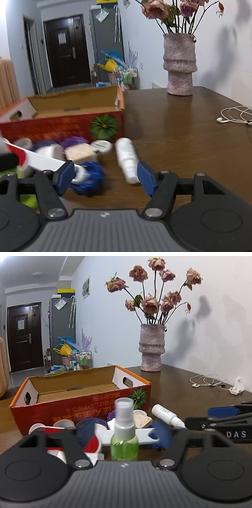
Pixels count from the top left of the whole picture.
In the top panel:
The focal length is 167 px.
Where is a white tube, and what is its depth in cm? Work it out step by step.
Position in the image: (127, 160)
Edge pixels: (118, 164), (138, 157)
Size in the image = sqrt((138 - 118)^2 + (164 - 157)^2) = 21 px
True size: about 3.2 cm
Distance from the camera = focal length * true size / size in the image = 167 * 3.2 / 21 = 25.4 cm
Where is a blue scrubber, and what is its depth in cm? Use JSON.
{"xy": [90, 180], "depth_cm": 21.4}
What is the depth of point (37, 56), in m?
3.727
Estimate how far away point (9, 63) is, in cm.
59.0
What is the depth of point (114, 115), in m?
0.321
